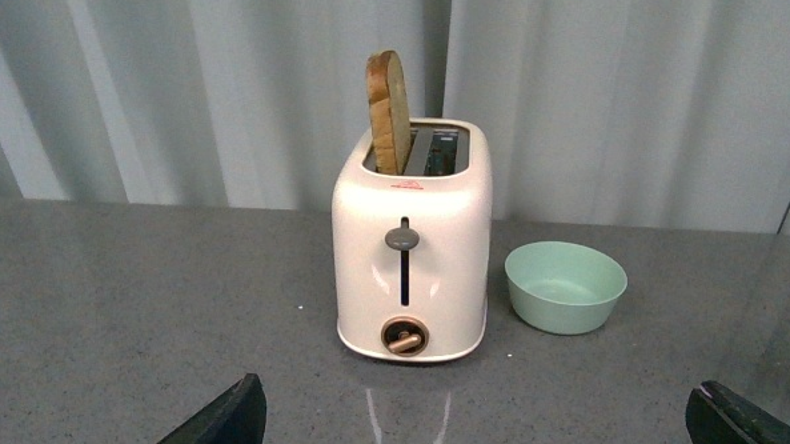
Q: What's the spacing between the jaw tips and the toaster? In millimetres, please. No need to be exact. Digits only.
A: 287
